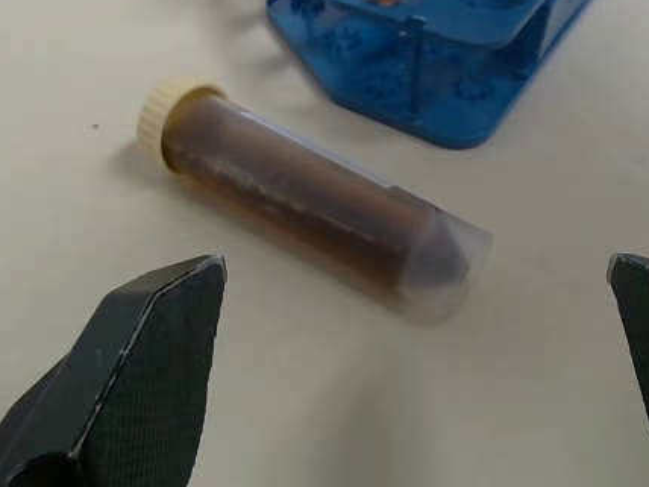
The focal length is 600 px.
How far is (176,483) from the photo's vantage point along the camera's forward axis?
8.0 cm

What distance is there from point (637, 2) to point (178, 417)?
1.002ft

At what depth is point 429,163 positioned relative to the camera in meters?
0.22

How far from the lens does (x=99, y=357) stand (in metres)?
0.07

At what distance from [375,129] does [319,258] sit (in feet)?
0.21

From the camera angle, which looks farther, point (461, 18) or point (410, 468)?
point (461, 18)

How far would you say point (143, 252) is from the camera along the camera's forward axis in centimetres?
19.3

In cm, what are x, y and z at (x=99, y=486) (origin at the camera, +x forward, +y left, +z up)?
(6.2, 2.3, -2.4)

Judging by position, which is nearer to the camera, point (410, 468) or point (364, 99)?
point (410, 468)

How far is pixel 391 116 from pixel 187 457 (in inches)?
6.42

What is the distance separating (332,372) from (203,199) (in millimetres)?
78

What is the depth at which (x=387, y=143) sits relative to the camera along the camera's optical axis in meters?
0.22

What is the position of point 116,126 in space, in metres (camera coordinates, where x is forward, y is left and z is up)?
(0.231, 0.079, 0.045)

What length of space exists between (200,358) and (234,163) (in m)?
0.10

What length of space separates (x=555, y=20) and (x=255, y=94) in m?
0.13

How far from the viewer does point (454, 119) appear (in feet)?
0.72

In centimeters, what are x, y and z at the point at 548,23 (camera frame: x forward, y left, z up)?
(22.0, -8.6, 8.4)

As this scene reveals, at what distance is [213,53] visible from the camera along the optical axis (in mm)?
259

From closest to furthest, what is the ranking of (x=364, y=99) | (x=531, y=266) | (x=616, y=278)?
(x=616, y=278), (x=531, y=266), (x=364, y=99)

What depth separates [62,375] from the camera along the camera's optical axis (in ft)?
0.22

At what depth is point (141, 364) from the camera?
0.07 meters

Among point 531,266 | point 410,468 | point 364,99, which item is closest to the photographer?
point 410,468

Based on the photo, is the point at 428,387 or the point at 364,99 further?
the point at 364,99
